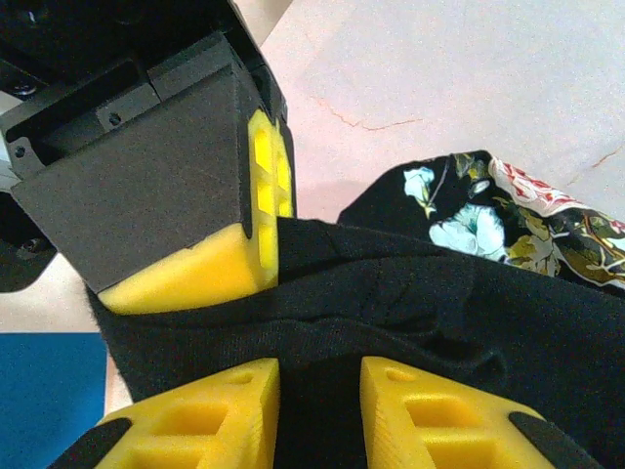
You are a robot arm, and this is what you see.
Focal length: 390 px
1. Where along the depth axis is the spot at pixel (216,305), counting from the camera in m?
About 0.083 m
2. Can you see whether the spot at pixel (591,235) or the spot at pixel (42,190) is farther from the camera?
The spot at pixel (591,235)
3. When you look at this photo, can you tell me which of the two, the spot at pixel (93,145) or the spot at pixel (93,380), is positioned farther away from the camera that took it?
The spot at pixel (93,380)
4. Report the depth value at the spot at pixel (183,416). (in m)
About 0.071 m
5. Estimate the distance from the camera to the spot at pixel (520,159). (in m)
About 0.260 m
